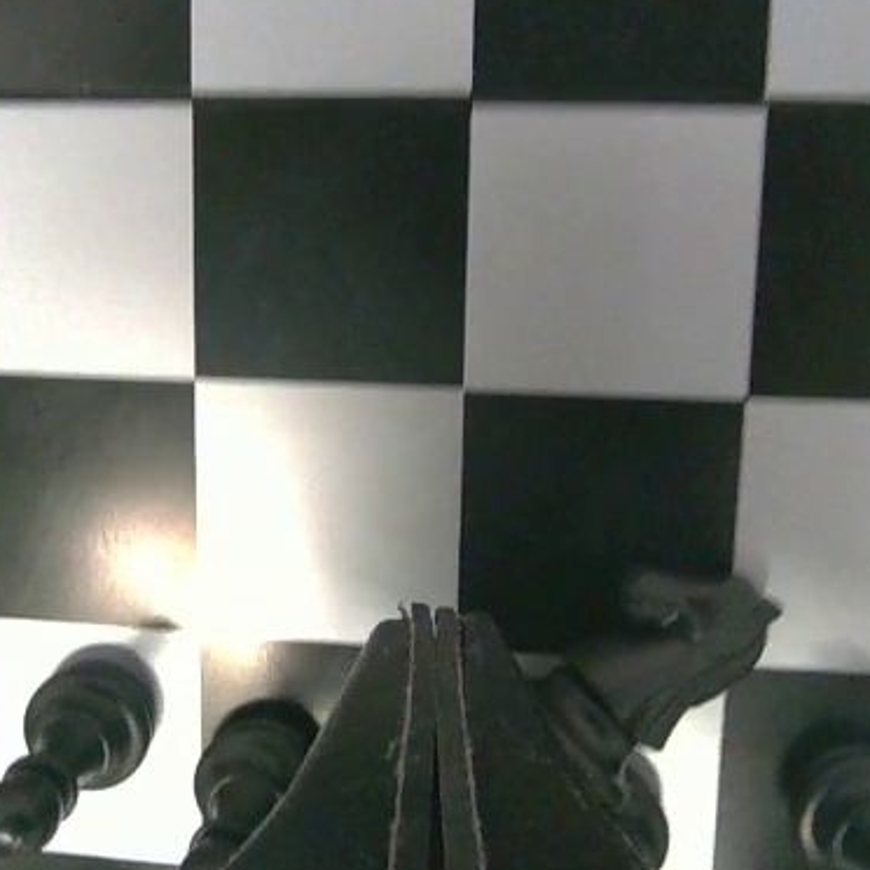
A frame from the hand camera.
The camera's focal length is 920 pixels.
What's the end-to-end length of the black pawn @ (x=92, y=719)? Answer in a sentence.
It measures roughly 2.5 cm.
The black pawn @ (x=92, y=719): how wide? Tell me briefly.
About 1.3 cm, judging by the image.
